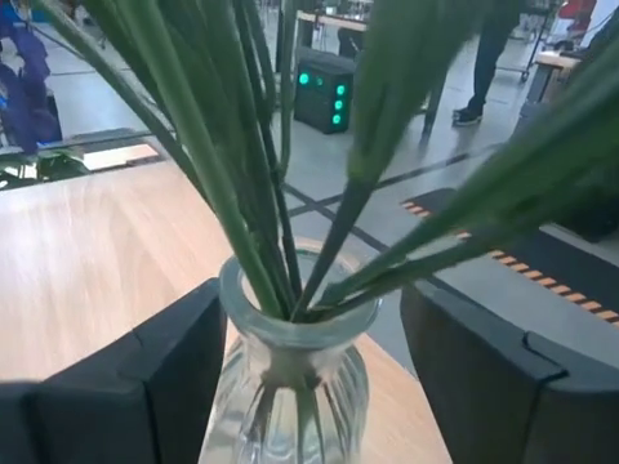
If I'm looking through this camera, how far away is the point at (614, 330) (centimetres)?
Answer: 175.2 centimetres
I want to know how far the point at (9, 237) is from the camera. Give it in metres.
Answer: 0.272 metres
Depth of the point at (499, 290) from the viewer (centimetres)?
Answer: 187.4 centimetres
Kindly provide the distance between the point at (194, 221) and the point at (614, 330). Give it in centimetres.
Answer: 198.3 centimetres
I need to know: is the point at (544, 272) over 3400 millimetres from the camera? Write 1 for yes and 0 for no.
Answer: 0
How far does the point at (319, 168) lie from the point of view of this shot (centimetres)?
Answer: 277.2 centimetres
